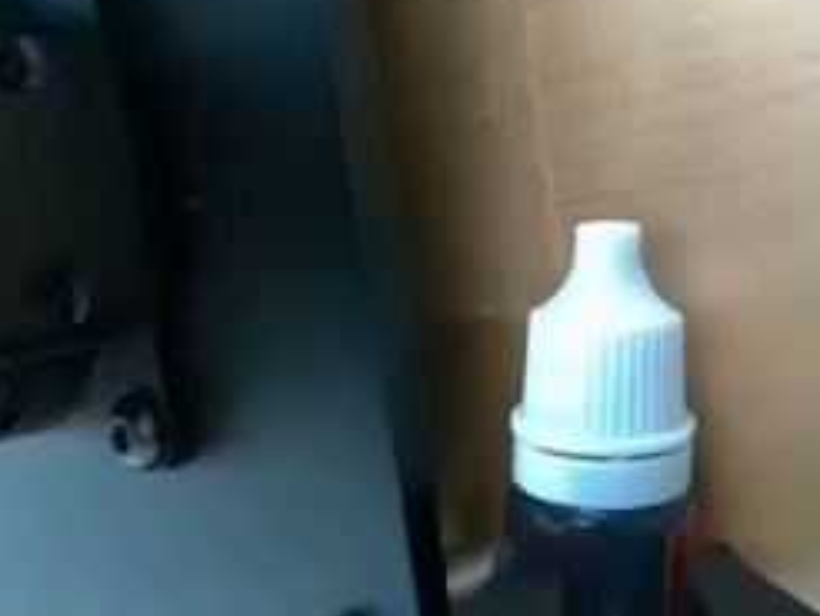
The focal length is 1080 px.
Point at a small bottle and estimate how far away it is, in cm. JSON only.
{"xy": [601, 424], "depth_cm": 10.4}
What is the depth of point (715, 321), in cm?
10.8
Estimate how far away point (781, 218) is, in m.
0.102
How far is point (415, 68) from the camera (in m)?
0.126
